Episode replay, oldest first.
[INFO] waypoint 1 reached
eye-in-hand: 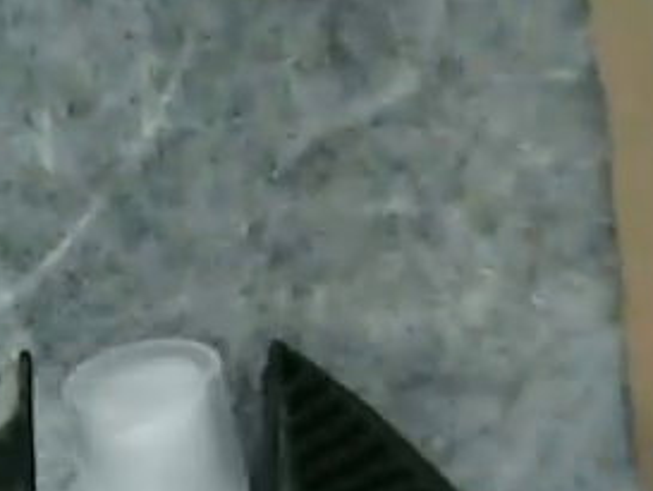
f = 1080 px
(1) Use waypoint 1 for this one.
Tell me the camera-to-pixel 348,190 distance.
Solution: 13.2 cm
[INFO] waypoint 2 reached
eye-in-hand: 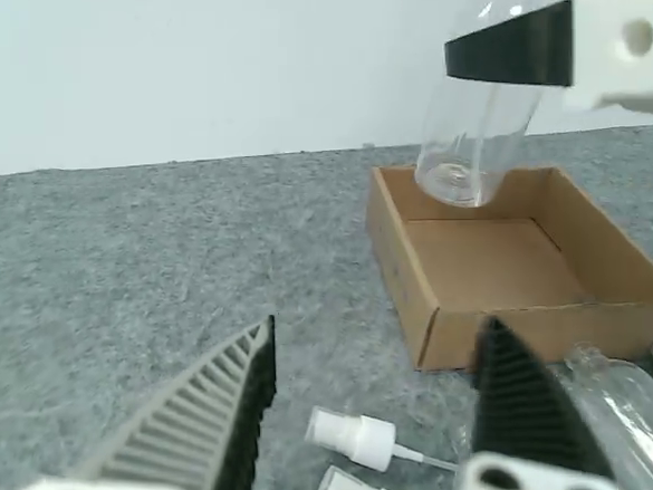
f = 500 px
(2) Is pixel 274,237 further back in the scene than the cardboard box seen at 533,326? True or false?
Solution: True
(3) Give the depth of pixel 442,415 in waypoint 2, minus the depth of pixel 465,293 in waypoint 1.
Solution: 14.7 cm
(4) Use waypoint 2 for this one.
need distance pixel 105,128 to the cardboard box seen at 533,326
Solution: 39.1 cm
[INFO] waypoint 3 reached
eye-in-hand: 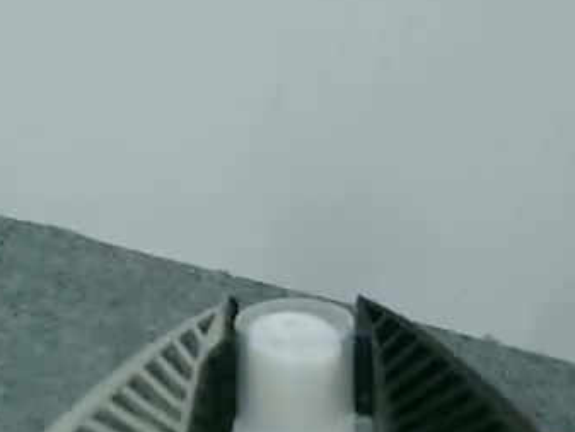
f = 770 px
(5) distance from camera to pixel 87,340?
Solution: 46.0 cm
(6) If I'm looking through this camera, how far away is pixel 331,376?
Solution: 12.6 cm
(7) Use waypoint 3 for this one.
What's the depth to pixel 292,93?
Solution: 46.5 cm
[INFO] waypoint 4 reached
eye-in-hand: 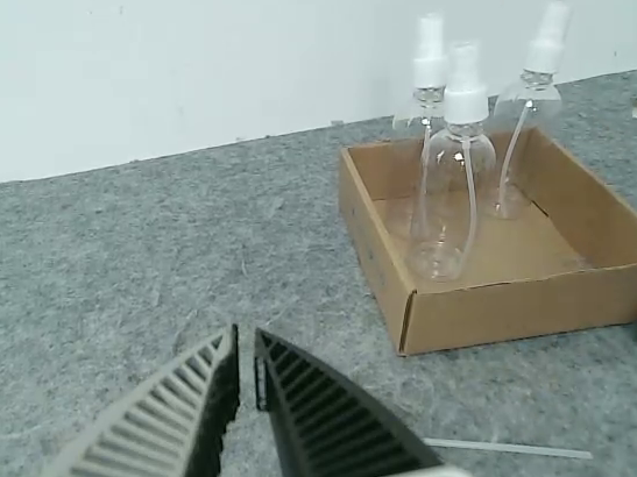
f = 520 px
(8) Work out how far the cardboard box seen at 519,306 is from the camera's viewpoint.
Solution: 29.4 cm
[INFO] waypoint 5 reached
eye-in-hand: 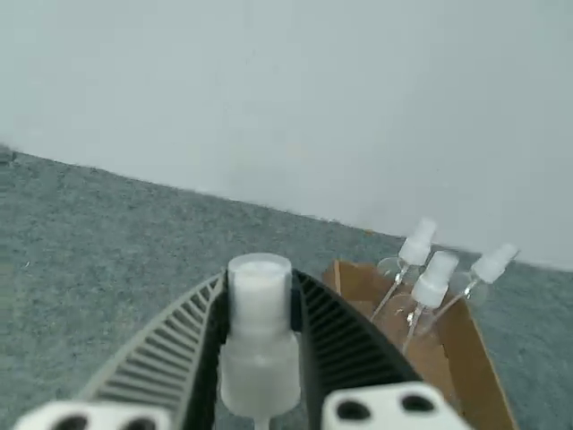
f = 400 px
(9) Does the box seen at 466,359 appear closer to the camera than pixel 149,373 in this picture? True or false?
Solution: False
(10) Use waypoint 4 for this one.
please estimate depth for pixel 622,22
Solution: 58.2 cm
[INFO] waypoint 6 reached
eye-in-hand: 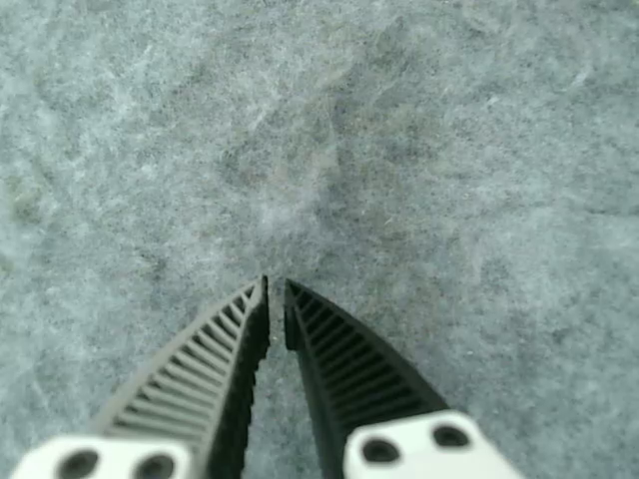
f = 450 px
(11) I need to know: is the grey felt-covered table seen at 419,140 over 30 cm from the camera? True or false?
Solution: False
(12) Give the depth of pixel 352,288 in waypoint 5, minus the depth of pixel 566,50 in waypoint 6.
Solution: 22.3 cm
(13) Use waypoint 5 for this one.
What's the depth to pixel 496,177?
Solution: 46.3 cm
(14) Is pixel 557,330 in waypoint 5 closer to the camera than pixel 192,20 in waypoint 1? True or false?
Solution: False
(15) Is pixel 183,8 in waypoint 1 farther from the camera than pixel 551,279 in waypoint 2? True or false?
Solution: False
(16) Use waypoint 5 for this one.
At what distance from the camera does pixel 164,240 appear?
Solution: 36.8 cm
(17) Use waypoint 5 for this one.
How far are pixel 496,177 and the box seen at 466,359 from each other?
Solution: 21.5 cm
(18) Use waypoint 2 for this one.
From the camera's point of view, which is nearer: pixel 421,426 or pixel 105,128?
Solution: Pixel 421,426
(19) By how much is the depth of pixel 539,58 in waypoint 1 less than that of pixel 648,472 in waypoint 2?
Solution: 12.8 cm
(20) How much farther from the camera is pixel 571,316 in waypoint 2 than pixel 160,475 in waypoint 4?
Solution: 20.9 cm
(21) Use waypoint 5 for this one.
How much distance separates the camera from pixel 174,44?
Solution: 36.6 cm
